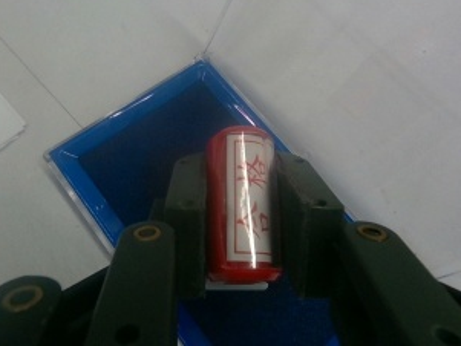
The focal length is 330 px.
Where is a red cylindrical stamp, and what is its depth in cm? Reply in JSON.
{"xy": [239, 153], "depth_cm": 9.4}
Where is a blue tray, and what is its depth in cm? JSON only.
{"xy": [111, 164], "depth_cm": 13.7}
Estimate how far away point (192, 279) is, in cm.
7.7
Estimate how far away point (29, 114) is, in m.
0.16
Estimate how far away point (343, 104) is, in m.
0.18
